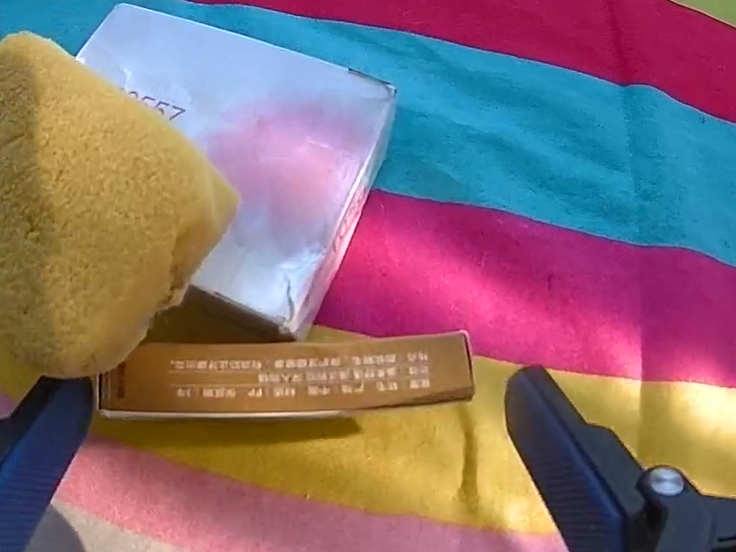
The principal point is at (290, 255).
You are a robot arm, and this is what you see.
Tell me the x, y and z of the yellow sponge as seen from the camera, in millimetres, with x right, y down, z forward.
[-40, -2, 86]

